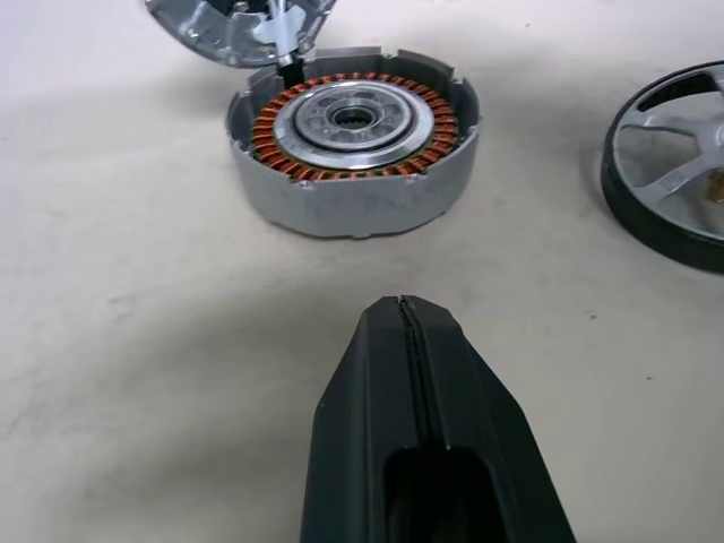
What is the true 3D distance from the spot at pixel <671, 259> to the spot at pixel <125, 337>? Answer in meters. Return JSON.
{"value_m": 0.179}
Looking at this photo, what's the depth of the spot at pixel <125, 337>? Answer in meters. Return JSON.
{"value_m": 0.137}
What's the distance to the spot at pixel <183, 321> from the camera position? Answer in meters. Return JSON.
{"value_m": 0.140}
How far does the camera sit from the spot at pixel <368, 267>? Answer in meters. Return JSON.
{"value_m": 0.151}
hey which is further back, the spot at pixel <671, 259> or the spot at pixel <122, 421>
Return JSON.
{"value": "spot at pixel <671, 259>"}
